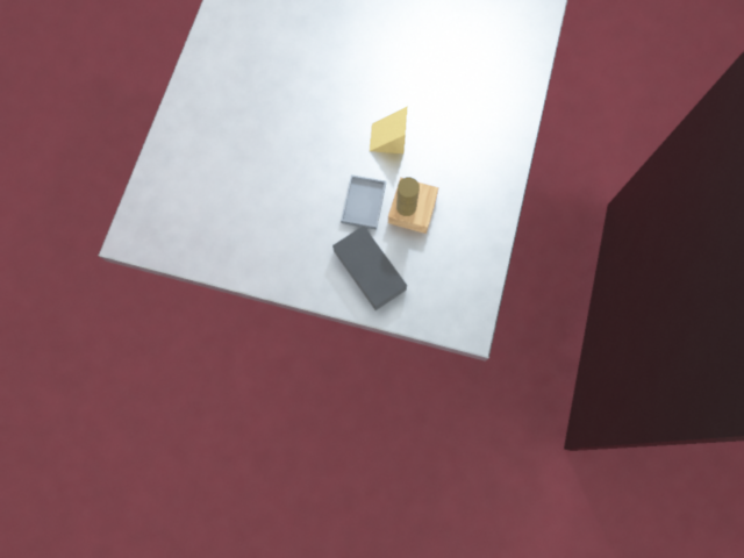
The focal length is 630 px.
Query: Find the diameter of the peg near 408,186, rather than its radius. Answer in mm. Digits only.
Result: 29
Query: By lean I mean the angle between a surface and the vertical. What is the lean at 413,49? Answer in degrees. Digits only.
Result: 90
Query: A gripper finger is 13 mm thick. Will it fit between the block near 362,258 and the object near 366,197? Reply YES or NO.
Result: NO
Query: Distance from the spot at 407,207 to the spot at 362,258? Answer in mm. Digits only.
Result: 94
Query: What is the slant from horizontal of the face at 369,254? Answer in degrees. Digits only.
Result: 0
